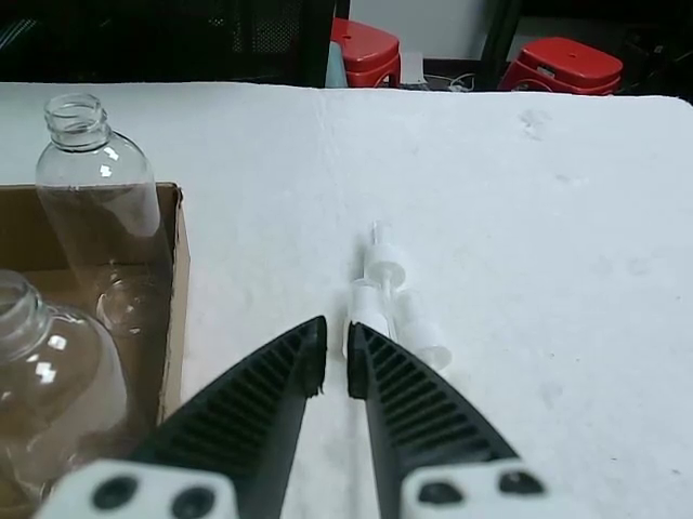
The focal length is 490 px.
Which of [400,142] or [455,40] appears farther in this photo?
[455,40]

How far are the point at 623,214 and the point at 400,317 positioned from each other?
221mm

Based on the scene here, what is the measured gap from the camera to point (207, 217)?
31.6 centimetres

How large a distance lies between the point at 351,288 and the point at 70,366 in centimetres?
16.3

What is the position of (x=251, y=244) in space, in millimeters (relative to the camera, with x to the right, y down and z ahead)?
(-65, -10, 302)

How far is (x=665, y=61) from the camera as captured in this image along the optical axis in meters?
2.08

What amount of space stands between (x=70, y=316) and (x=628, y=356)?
270 millimetres

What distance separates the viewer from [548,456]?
0.735ft

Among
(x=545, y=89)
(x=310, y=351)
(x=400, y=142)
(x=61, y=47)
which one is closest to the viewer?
(x=310, y=351)

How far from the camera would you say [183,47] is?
1.937ft

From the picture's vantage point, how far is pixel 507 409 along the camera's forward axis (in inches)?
9.41

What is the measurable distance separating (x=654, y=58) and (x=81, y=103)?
254.9 centimetres

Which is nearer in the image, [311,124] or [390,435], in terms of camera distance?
[390,435]

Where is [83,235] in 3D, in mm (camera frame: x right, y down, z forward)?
(-112, -10, 201)

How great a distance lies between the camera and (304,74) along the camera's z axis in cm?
63.7

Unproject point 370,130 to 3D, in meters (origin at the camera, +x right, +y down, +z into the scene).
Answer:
(0.013, -0.112, 0.419)

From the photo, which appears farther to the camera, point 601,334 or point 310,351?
point 601,334

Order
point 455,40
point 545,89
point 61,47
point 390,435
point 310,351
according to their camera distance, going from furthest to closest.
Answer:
point 455,40 → point 545,89 → point 61,47 → point 310,351 → point 390,435

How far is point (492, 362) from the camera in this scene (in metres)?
0.26

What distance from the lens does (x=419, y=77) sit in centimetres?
210.0

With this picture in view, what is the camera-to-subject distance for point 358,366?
0.13 metres

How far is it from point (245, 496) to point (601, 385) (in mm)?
234

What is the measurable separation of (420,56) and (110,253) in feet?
7.34
